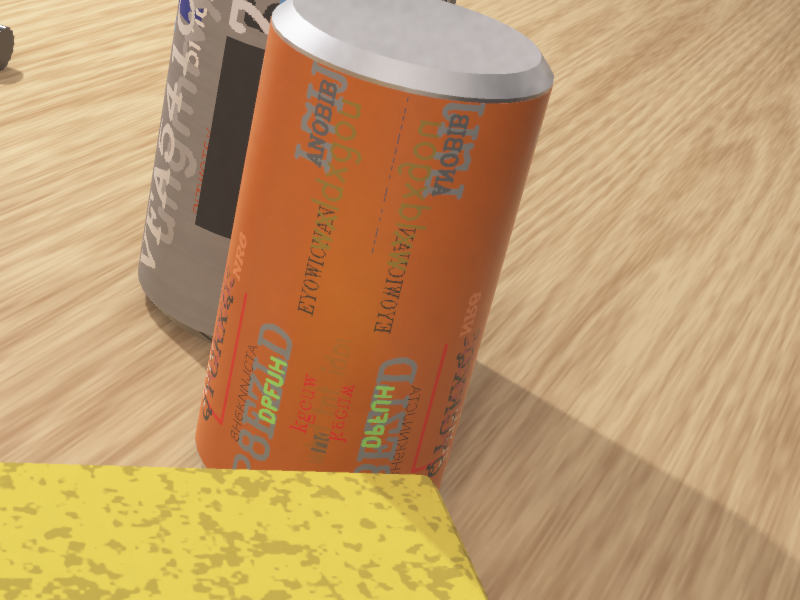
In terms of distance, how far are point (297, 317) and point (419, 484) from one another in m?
0.048

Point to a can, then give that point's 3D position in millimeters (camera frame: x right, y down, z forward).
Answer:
(368,235), at (-7, -14, 309)

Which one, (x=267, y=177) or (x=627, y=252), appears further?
(x=627, y=252)

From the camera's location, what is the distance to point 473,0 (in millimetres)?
855

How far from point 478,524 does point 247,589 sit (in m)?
0.117

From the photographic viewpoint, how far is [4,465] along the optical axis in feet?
0.915

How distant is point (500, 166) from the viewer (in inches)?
12.26

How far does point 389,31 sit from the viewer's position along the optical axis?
1.027ft

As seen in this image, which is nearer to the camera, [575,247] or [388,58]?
[388,58]

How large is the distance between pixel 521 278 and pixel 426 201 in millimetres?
208

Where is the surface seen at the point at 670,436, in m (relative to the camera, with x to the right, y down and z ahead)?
(0.083, 0.042, 0.431)

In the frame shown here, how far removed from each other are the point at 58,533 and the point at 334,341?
83 millimetres

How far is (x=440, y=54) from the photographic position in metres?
0.306

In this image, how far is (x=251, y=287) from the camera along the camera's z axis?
1.076 feet

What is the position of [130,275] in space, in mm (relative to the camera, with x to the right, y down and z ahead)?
(-85, -8, 447)

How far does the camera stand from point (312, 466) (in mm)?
336

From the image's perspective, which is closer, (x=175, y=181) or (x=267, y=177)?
(x=267, y=177)

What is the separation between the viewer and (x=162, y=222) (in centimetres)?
41.2
